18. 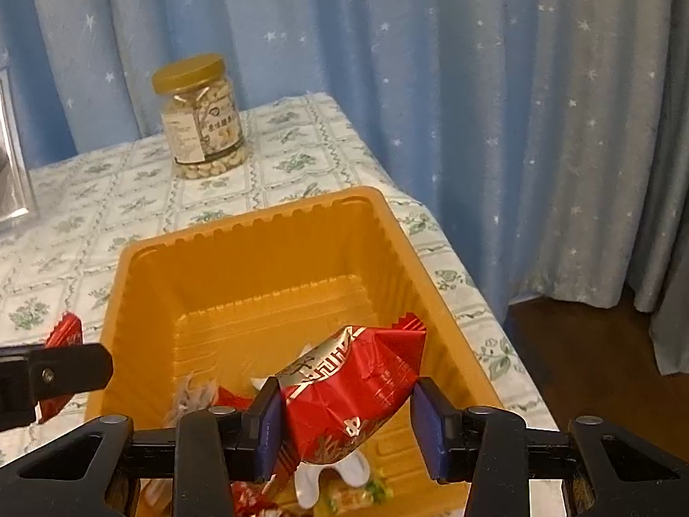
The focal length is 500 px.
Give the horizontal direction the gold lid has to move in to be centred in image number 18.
right

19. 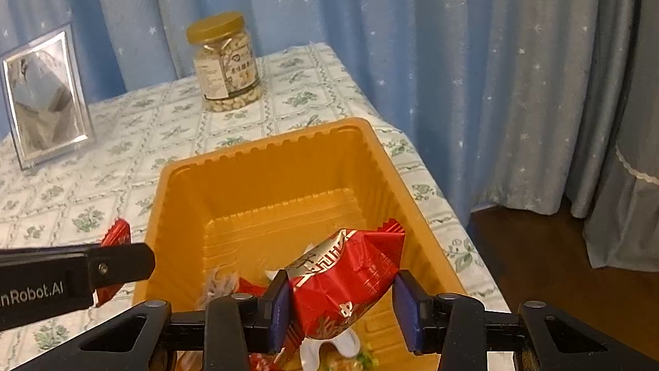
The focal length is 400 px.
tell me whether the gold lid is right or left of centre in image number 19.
left

